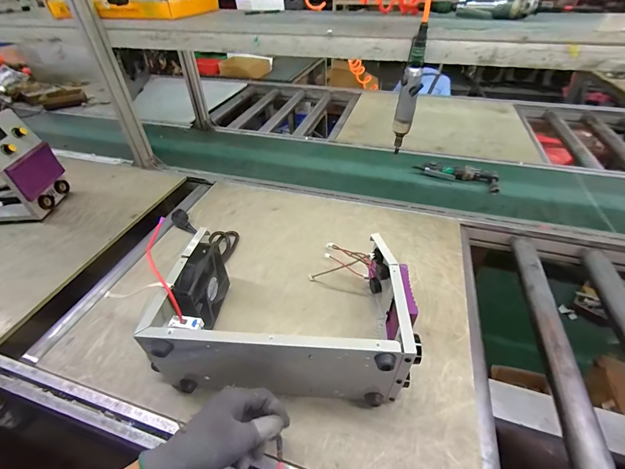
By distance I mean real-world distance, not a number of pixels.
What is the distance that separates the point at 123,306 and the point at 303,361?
1.232 ft

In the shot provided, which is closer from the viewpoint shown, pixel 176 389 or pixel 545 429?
pixel 176 389

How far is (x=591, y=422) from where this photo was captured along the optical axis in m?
0.44

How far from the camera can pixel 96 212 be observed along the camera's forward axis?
0.81 metres

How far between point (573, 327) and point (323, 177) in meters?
1.45

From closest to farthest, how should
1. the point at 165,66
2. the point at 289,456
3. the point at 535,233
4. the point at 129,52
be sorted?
the point at 289,456 → the point at 535,233 → the point at 129,52 → the point at 165,66

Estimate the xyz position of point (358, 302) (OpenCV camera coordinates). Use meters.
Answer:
(0.091, 0.134, 0.598)

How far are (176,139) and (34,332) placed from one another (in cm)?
81.3

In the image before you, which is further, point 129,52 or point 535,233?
point 129,52

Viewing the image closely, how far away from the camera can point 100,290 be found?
0.65 metres

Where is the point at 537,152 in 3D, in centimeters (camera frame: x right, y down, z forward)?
(81.4, -29.7, 109.5)

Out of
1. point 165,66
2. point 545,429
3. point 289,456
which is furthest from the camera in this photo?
point 165,66

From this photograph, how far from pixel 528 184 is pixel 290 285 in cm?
76.8

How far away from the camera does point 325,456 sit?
1.334 feet

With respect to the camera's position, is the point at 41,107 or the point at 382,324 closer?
the point at 382,324

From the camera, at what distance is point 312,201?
2.793 ft

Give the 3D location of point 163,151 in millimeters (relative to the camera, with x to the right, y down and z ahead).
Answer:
(-542, -303, 1101)

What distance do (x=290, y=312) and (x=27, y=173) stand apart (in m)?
0.71

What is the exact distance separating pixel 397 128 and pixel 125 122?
785 millimetres

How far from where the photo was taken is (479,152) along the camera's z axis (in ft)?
3.47

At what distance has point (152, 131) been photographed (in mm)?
1190

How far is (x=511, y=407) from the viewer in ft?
2.24

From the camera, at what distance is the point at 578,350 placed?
140.4 cm
